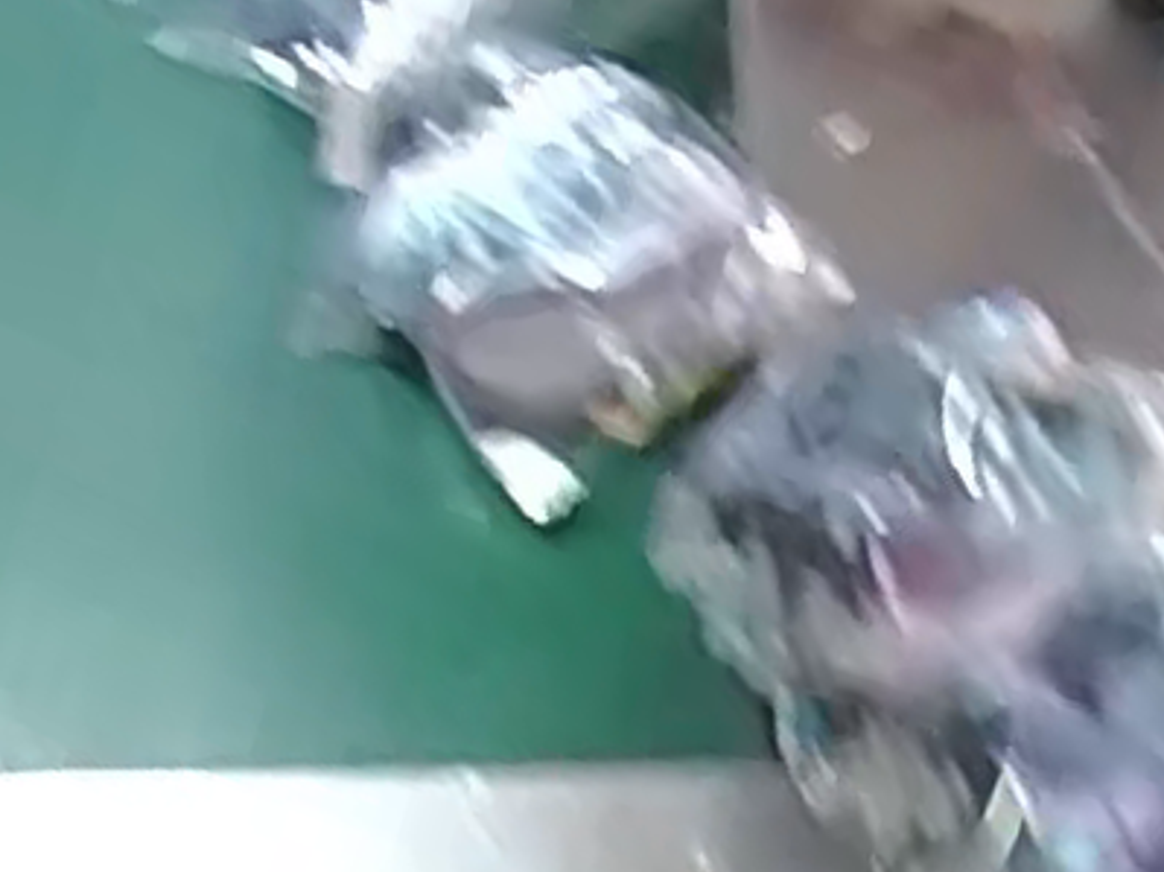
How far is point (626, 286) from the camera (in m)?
0.986
